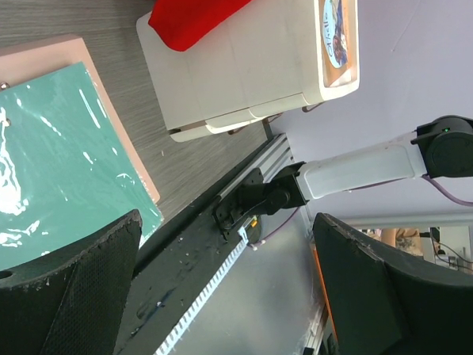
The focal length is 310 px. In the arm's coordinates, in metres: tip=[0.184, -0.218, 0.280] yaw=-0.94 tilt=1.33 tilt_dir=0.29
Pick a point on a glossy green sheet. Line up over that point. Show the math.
Glossy green sheet: at (61, 177)
Spot straight below the gripper: (11, 237)
Gap right in the picture ≈ 0.035 m
Gap up in the picture ≈ 0.065 m
Picture right, in the arm's axes = (cos(yaw), sin(yaw)) = (cos(-0.94), sin(-0.94)) = (0.590, -0.808)
Picture up, in the arm's axes = (-sin(yaw), cos(yaw)) = (0.808, 0.590)
Move = gap right · picture right + gap up · picture up = 0.035 · (0.590, -0.808) + 0.065 · (0.808, 0.590) = (0.073, 0.010) m
Target = tip + move = (0.184, -0.218) + (0.073, 0.010) = (0.257, -0.208) m
Length of the move = √(0.073² + 0.010²) = 0.074 m
Already lined up (within 0.02 m)? 0.074 ≥ 0.02, so no
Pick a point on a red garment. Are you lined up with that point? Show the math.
Red garment: at (188, 10)
Spot straight below the gripper: (11, 237)
Gap right in the picture ≈ 0.104 m
Gap up in the picture ≈ 0.280 m
Picture right, in the arm's axes = (cos(yaw), sin(yaw)) = (cos(-0.94), sin(-0.94)) = (0.590, -0.808)
Picture up, in the arm's axes = (-sin(yaw), cos(yaw)) = (0.808, 0.590)
Move = gap right · picture right + gap up · picture up = 0.104 · (0.590, -0.808) + 0.280 · (0.808, 0.590) = (0.288, 0.081) m
Target = tip + move = (0.184, -0.218) + (0.288, 0.081) = (0.472, -0.137) m
Length of the move = √(0.288² + 0.081²) = 0.299 m
Lined up (within 0.02 m)? 0.299 ≥ 0.02, so no
